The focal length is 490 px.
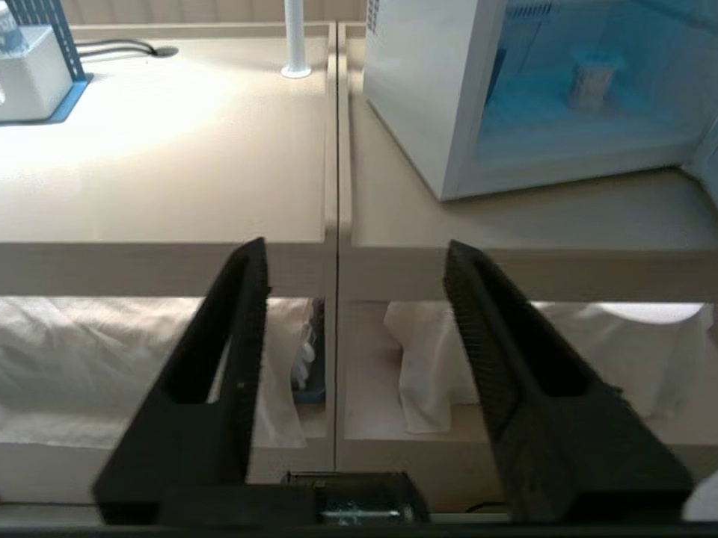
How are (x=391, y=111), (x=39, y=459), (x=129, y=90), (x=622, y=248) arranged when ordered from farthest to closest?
(x=39, y=459)
(x=129, y=90)
(x=391, y=111)
(x=622, y=248)

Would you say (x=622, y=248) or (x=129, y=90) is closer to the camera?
(x=622, y=248)

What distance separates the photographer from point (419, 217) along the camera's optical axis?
603mm

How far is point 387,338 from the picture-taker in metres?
1.06

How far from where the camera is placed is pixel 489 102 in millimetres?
703

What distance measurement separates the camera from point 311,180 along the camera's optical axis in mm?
645

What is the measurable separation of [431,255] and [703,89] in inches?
15.71

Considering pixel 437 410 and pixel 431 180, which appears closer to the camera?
pixel 431 180

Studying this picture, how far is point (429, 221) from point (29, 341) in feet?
2.51

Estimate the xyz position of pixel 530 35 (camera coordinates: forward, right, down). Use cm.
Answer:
(73.1, 24.3, -33.5)

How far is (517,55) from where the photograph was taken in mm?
748

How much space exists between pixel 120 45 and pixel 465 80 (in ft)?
2.58

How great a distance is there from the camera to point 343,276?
1.977 feet

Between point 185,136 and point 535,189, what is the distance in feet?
1.64

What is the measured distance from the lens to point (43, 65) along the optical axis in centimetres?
72.7

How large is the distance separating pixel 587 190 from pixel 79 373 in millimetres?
893

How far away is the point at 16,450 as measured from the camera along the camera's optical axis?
35.57 inches

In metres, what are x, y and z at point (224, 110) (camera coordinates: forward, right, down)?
(0.783, -0.221, -0.257)

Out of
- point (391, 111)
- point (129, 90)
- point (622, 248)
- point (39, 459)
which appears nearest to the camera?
point (622, 248)

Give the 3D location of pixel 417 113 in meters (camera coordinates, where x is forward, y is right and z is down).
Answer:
(0.621, 0.071, -0.194)

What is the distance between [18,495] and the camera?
3.540ft

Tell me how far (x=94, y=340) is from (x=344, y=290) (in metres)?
0.52

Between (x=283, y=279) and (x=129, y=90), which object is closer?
(x=283, y=279)
